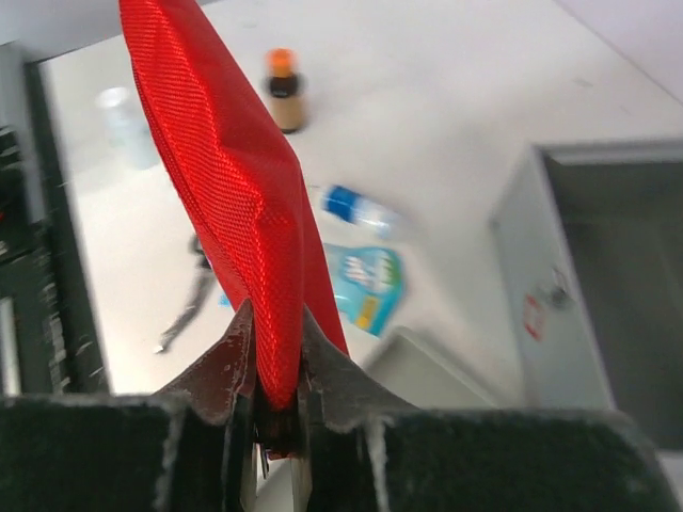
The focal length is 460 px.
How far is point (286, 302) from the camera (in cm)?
9.9
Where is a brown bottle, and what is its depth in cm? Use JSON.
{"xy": [285, 82], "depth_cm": 50.4}
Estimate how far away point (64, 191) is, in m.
0.563
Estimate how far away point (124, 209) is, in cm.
53.7
